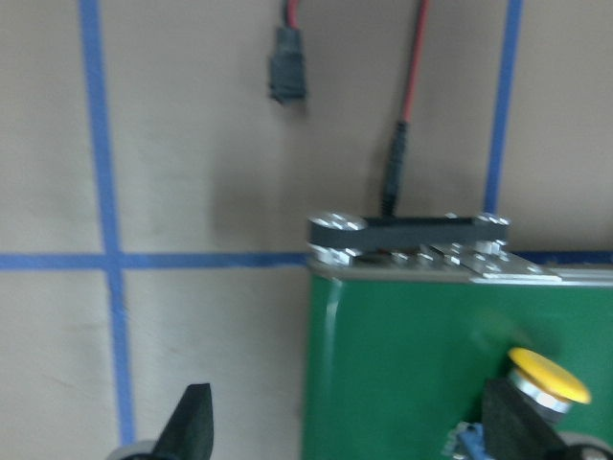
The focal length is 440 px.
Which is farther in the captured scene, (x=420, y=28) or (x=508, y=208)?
(x=508, y=208)

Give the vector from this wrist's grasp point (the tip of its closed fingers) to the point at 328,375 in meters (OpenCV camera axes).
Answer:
(-0.003, 0.015, 0.063)

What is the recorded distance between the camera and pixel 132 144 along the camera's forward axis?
0.249 meters

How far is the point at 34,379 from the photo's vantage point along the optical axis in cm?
27.1

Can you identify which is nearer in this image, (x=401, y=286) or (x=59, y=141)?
(x=401, y=286)

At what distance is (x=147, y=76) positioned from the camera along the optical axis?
24.2cm

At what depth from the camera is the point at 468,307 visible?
0.227 meters

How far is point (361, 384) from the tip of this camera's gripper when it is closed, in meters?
0.072

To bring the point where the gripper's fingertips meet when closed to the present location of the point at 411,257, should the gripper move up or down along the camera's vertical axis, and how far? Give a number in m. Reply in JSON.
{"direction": "up", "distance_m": 0.044}

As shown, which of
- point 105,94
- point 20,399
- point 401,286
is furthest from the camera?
point 20,399

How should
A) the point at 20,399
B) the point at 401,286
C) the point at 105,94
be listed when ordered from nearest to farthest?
the point at 401,286
the point at 105,94
the point at 20,399

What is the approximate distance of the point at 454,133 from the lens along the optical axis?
280 mm

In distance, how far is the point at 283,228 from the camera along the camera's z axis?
0.275 meters

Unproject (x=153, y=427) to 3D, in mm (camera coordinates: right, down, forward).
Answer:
(-102, 129, 292)

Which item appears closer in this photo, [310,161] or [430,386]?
[430,386]

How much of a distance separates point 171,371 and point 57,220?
0.115 metres

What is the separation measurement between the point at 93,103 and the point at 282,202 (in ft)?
0.384

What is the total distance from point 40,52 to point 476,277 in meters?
0.254

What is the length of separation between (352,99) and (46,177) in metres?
0.179

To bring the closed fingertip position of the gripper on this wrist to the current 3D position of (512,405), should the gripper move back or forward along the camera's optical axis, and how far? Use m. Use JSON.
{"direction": "back", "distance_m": 0.035}

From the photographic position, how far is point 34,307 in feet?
0.856

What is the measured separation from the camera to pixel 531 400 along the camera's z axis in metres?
0.231

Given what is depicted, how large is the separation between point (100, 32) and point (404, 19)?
0.168m

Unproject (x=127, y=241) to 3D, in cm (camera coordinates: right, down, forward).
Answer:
(-10.6, 0.5, 26.1)

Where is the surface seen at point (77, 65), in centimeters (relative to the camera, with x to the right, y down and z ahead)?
(-12.3, -8.8, 23.5)

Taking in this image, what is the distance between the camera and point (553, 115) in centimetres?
28.9

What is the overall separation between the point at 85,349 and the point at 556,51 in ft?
1.140
